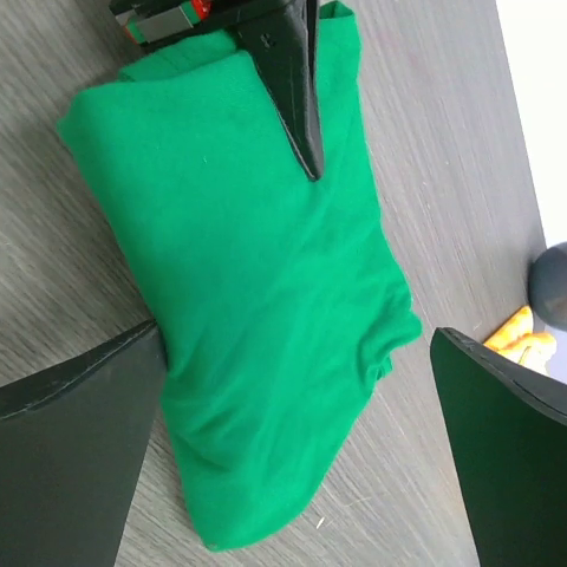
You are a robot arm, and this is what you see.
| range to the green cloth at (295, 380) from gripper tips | 8.8 cm |
